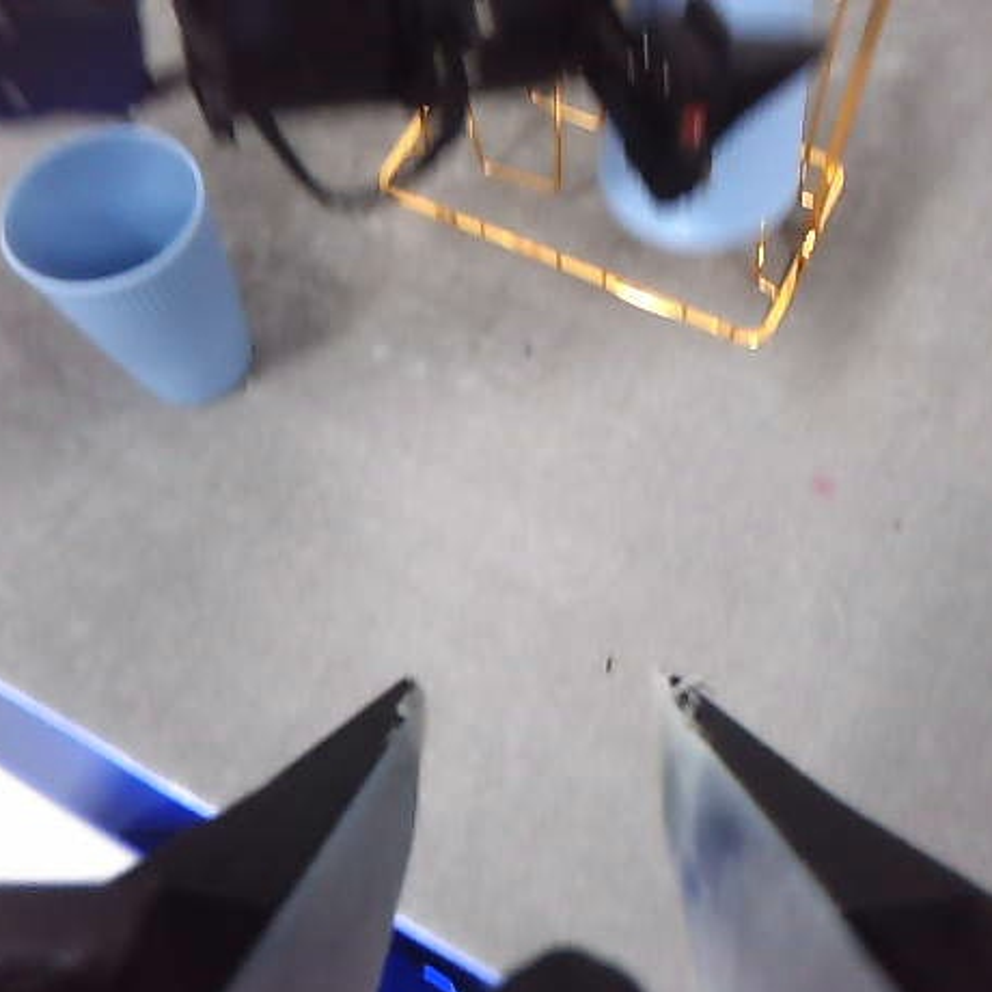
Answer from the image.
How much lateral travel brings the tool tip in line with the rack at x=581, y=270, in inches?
0.6 inches right

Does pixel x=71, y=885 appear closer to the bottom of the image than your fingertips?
Yes

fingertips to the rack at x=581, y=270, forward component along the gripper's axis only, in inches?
Approximately 15.9 inches

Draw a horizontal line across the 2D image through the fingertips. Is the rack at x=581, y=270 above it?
Yes

